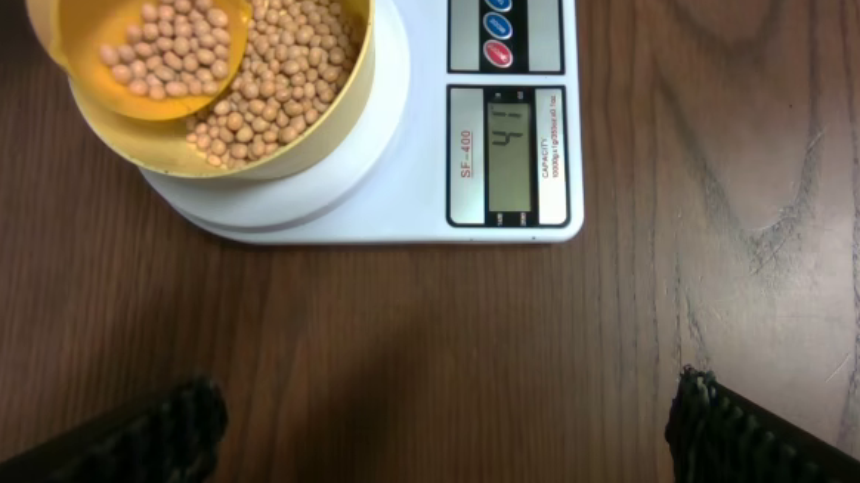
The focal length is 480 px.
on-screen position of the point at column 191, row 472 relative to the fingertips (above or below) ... below
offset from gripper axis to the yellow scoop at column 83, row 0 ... left by 13.3 cm / up by 7.3 cm
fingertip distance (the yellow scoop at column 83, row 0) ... 19.4 cm
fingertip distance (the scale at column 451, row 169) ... 13.6 cm
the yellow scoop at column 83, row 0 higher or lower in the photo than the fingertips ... higher
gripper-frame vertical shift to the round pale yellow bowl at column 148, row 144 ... up by 2.3 cm
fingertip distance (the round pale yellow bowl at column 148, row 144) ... 16.2 cm
